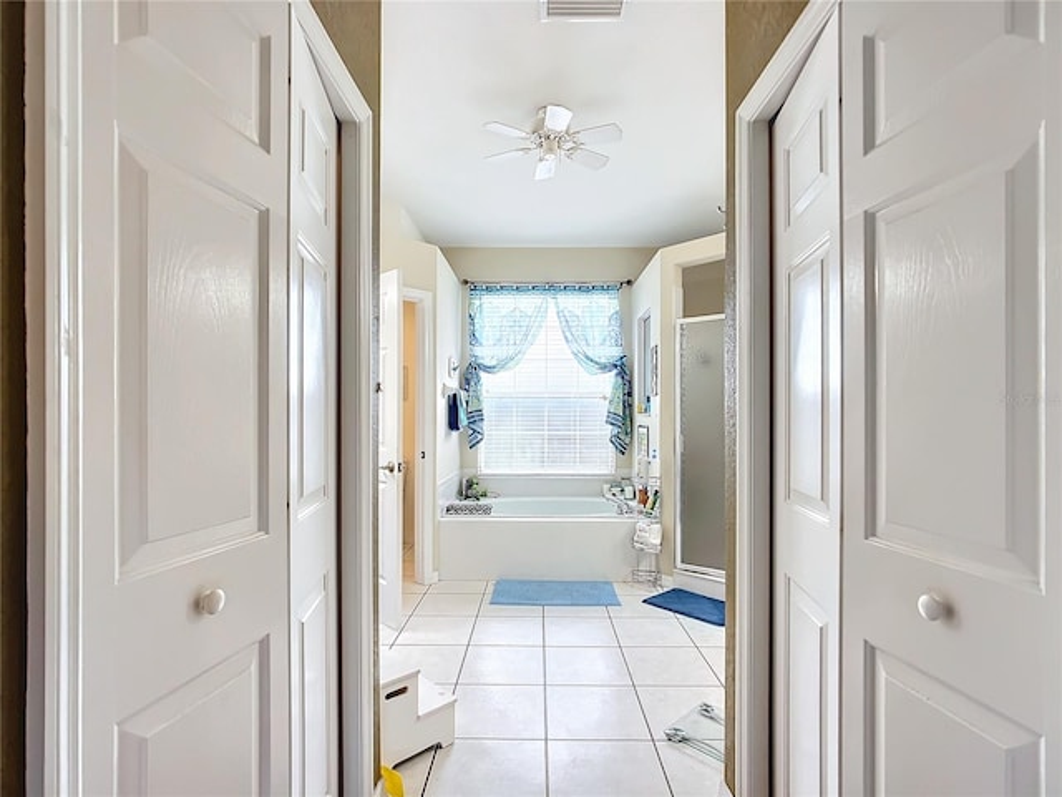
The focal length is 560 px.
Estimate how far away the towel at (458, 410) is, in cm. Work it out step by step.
Edge pixels: (457, 390), (458, 431)
Real span ≈ 36.3 cm
Span in pixels = √((458 − 457)² + (431 − 390)²) = 41 px
Distance from the camera = focal length × real span ÷ span in pixels = 560 × 36.3 ÷ 41 = 495.8 cm
